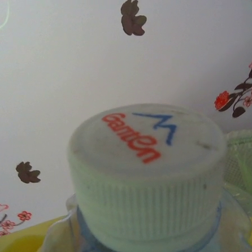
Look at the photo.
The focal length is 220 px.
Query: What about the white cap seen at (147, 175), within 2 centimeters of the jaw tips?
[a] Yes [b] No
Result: [b] No
